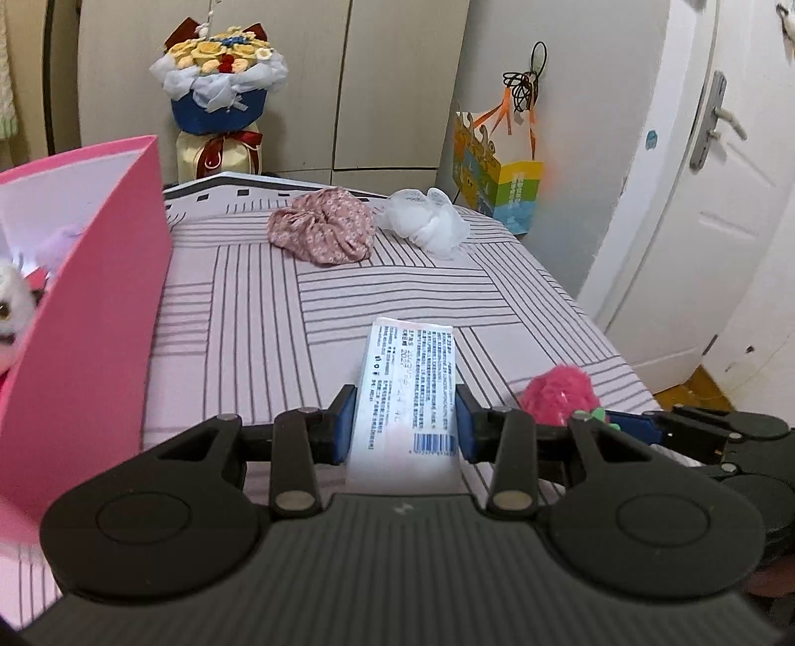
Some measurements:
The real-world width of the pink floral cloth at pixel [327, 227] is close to 10 centimetres.
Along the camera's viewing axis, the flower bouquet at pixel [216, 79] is 50 centimetres out.
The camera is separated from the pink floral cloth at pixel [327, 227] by 31 centimetres.
